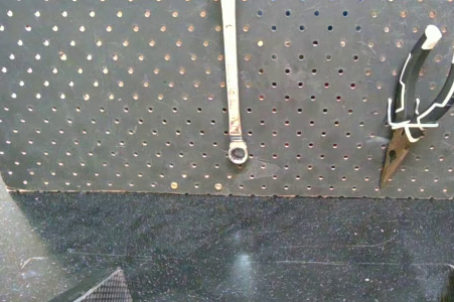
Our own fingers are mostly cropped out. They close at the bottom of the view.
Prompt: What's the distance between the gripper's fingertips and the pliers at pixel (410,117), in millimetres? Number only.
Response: 279

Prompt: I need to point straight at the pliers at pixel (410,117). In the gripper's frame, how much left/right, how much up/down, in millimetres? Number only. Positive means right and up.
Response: (117, -27)

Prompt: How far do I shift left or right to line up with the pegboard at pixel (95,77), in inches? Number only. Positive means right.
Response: -7.9

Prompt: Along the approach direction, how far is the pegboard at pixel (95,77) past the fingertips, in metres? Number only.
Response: 0.252

